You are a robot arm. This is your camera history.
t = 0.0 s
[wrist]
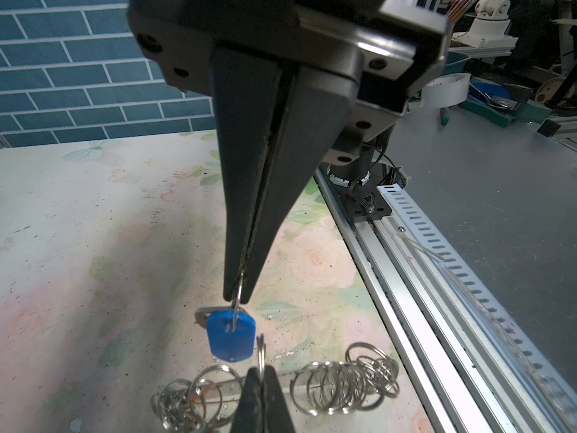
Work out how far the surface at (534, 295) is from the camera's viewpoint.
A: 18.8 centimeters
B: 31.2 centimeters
B
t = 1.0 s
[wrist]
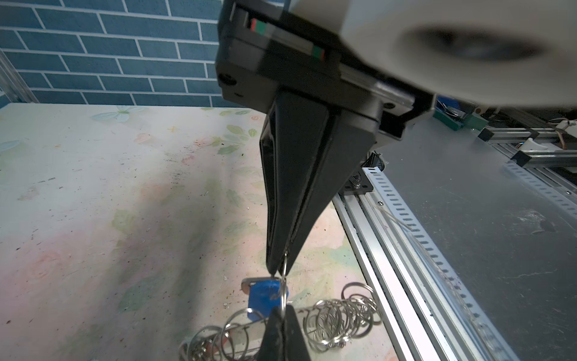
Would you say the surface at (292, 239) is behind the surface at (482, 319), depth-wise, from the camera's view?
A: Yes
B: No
B
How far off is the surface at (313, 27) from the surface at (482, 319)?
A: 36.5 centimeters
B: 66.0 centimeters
A
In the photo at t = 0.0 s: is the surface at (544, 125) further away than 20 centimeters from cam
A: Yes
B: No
A
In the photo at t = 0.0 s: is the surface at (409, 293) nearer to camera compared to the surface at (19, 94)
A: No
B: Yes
B
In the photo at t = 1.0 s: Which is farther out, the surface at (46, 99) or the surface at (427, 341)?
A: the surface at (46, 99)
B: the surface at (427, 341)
A
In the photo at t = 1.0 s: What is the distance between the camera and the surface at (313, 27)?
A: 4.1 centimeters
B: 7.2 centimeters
B
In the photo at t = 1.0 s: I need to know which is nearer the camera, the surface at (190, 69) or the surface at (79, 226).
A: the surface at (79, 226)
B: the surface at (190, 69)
A
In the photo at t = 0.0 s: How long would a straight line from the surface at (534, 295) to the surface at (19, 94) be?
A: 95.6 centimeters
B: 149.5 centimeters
A
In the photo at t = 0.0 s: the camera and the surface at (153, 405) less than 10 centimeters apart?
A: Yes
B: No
B
